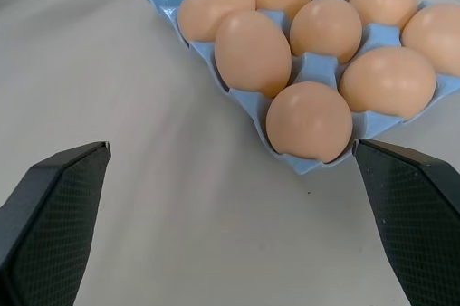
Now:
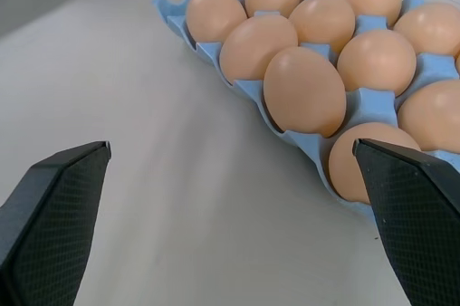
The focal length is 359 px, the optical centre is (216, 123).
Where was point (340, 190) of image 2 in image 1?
[275, 144]
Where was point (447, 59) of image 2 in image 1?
[393, 29]
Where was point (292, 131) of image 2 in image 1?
[235, 89]
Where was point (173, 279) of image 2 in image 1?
[115, 223]
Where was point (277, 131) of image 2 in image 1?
[225, 90]
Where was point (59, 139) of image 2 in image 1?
[21, 95]
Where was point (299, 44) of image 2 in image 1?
[255, 10]
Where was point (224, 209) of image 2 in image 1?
[171, 163]
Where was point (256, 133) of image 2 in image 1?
[211, 95]
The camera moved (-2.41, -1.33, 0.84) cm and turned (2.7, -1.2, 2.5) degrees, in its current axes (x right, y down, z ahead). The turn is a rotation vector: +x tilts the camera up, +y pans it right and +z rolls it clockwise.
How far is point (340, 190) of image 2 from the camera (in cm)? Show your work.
Same point in image 1: (275, 144)
Lens distortion: small
Without the rotation = (275, 144) rotated by (-2.7, 1.2, -2.5) degrees = (284, 158)
Disparity in x = 284 − 340 = -56 px
Pixels from centre = 284 − 216 = 68 px
Depth = (focal length × move right − pixels from centre × move ahead) / disparity = (359 × (-2.41) − 68 × 0.84) / (-56) = (-865.19 − 57.12) / (-56) = -922.31 / (-56) = 16.5 cm
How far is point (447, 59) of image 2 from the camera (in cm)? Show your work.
Same point in image 1: (393, 29)
Lens distortion: small
Without the rotation = (393, 29) rotated by (-2.7, 1.2, -2.5) degrees = (396, 38)
Disparity in x = 396 − 447 = -51 px
Pixels from centre = 396 − 216 = 180 px
Depth = (focal length × move right − pixels from centre × move ahead) / disparity = (359 × (-2.41) − 180 × 0.84) / (-51) = (-865.19 − 151.2) / (-51) = -1016.39 / (-51) = 19.9 cm
